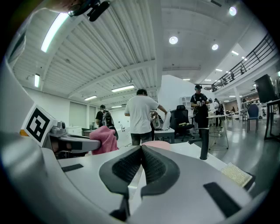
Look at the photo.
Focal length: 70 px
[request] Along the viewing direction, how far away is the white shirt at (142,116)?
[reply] Roughly 120.4 cm.
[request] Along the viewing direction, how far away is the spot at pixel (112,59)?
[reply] Roughly 173.9 cm.
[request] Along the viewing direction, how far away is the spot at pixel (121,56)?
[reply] Roughly 165.6 cm.
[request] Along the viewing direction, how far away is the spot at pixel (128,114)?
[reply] Roughly 141.0 cm.
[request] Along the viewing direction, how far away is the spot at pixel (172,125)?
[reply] Roughly 231.4 cm.
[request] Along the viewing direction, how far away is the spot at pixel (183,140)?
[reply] Roughly 174.7 cm.
